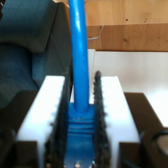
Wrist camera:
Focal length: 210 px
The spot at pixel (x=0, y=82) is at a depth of 1.08 meters.
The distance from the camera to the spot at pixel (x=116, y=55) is 2.02 meters.
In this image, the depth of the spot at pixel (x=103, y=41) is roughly 1.97 meters.
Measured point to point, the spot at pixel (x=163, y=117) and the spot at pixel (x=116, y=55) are 0.72 meters apart.
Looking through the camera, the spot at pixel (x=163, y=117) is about 1.65 meters away.
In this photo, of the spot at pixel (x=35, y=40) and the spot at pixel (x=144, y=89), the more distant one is the spot at pixel (x=144, y=89).
